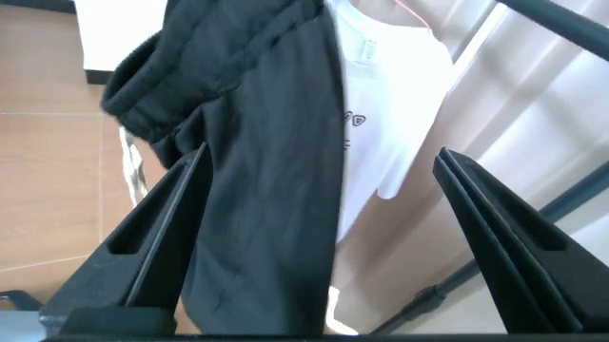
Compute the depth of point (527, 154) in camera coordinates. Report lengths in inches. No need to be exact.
24 in
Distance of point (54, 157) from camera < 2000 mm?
Yes
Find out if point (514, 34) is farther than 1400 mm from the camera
No
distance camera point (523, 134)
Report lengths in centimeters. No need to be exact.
60 cm
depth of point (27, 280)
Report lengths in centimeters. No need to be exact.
99 cm
